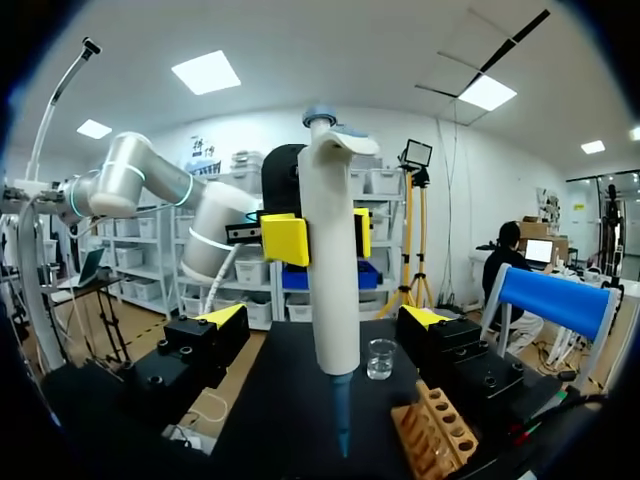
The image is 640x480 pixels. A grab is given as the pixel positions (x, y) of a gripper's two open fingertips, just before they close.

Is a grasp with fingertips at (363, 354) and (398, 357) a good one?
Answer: Yes

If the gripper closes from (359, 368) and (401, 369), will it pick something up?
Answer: No

